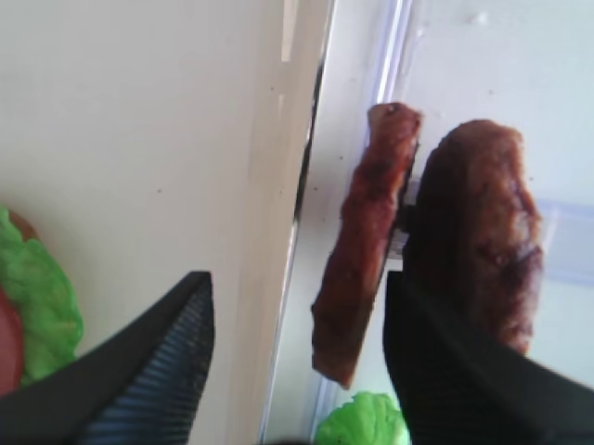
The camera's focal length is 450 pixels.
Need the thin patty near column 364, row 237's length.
7.7 centimetres

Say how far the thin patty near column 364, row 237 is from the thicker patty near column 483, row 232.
2.7 centimetres

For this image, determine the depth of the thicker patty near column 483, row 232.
10.5 centimetres

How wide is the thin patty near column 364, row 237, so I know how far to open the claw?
1.2 centimetres

